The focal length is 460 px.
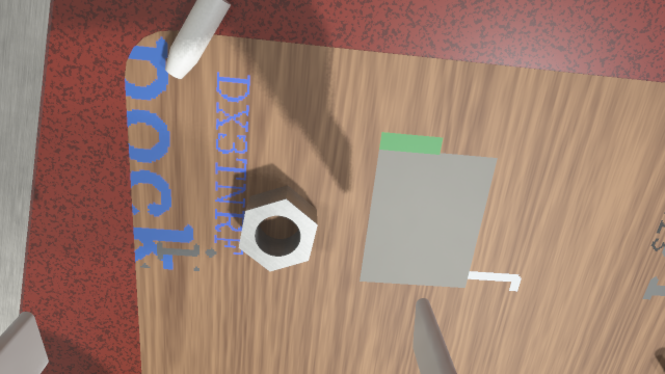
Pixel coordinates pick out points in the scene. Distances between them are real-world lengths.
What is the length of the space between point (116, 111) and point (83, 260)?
0.062 meters

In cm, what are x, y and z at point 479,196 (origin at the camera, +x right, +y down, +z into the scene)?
(5.7, 0.4, 17.6)

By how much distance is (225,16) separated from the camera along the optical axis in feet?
0.486

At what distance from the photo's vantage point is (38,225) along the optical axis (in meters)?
0.172

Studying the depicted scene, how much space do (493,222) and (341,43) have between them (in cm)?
9.1

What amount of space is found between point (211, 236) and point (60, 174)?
58 millimetres

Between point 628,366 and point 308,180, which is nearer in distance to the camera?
point 308,180

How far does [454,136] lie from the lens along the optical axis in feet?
0.547

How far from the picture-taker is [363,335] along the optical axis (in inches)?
7.77

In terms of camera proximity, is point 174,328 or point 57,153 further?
point 174,328

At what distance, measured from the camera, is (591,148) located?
0.561 ft

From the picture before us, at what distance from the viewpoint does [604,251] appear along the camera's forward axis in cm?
18.8

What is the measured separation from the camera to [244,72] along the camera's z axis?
0.507 ft

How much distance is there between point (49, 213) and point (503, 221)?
0.569ft

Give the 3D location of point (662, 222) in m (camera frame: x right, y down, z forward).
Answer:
(0.133, 0.014, 0.184)

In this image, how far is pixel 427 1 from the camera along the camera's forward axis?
150 millimetres

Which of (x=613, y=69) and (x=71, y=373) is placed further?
(x=71, y=373)

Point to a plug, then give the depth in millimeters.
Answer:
[195, 35], 141 millimeters

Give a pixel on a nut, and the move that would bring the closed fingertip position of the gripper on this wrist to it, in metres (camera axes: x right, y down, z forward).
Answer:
[269,245], offset (0.006, -0.020, 0.038)
